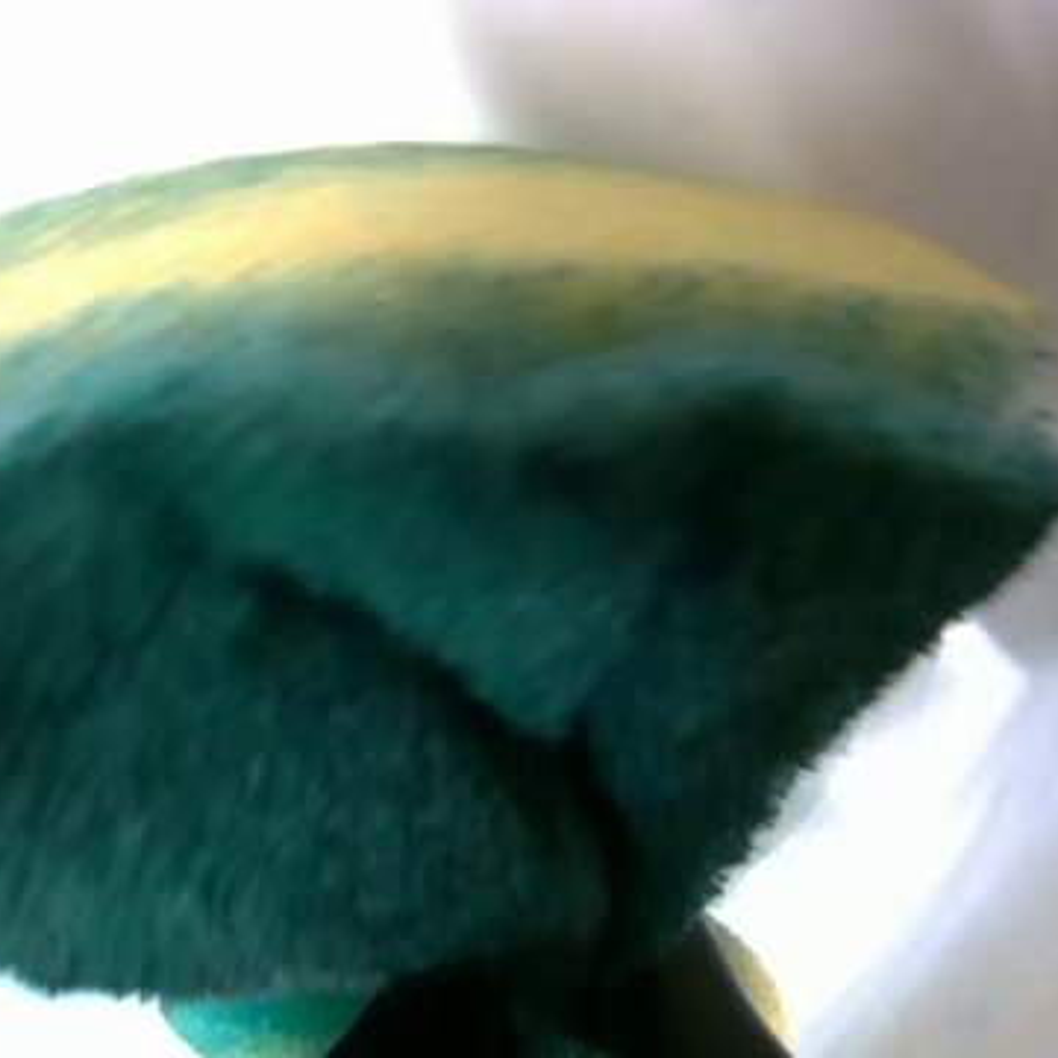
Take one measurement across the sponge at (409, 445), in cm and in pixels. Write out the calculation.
True span ~ 5.9 cm
Edges: (400, 144), (426, 964)
Apparent span = sqrt((426 - 400)**2 + (964 - 144)**2) = 820 px
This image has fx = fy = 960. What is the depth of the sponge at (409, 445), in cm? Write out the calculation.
Depth = focal length * true span / apparent span = 960 * 5.9 / 820 = 6.9 cm
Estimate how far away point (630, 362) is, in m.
0.071
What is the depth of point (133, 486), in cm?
6.9
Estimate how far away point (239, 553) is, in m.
0.071
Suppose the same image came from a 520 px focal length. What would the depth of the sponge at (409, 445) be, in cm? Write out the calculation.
Depth = focal length * true span / apparent span = 520 * 5.9 / 820 = 3.7 cm
